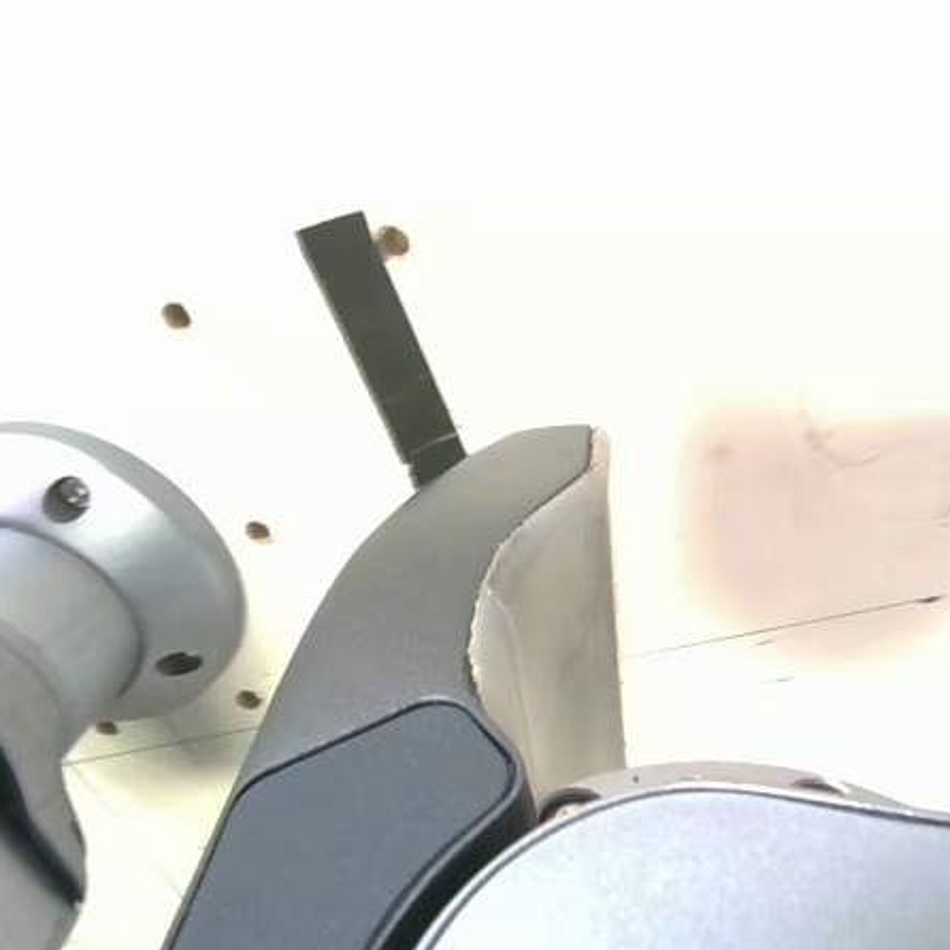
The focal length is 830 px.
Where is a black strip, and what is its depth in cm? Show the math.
Location: (344, 260)
Endpoints: (354, 361), (415, 335)
Size in pixels = sqrt((415 - 354)**2 + (361 - 335)**2) = 66 px
Real size ~ 1.8 cm
Depth = focal length * real size / size in pixels = 830 * 1.8 / 66 = 22.6 cm
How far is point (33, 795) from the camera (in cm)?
19.9
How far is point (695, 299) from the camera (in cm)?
21.0
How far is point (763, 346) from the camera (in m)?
0.215
